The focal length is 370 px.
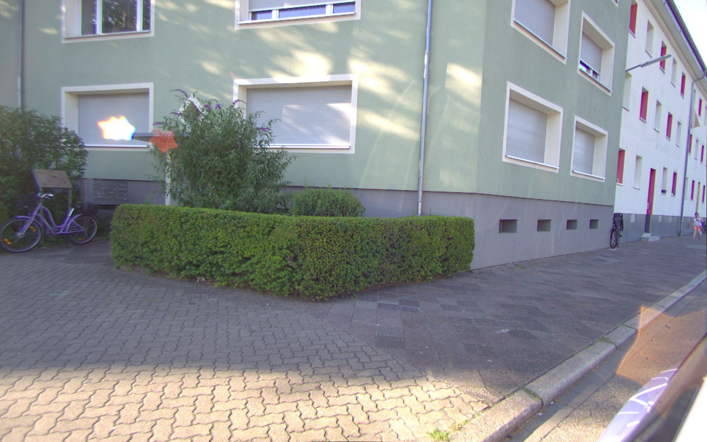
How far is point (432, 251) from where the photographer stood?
6428 mm

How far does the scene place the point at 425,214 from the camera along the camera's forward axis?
268 inches

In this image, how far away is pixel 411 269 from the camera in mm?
6087

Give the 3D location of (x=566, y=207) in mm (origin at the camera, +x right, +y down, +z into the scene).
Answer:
(6393, -273, 10736)

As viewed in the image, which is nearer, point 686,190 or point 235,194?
point 235,194

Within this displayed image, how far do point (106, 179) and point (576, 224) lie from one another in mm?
14115

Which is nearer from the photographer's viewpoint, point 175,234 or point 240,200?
point 175,234

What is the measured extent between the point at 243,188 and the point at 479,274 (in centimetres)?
480

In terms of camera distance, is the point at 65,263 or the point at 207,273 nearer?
the point at 207,273

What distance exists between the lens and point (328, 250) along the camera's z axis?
486cm

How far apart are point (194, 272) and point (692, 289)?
30.7 feet

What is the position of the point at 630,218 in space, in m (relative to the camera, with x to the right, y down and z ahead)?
(12.47, 0.07, 16.15)

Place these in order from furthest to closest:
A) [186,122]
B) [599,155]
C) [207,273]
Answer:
[599,155] → [186,122] → [207,273]

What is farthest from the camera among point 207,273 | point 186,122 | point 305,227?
point 186,122

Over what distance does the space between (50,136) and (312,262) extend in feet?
26.4

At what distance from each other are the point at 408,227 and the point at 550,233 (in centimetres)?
620

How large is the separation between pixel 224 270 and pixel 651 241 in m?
18.8

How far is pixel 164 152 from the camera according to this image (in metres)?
6.08

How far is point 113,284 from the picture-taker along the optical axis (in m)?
5.10

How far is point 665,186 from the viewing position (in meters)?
20.0

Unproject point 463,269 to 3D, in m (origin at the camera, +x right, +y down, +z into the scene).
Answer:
(2.33, 1.02, 7.42)

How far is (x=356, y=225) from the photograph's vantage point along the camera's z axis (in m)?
5.22

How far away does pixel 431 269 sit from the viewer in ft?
21.6
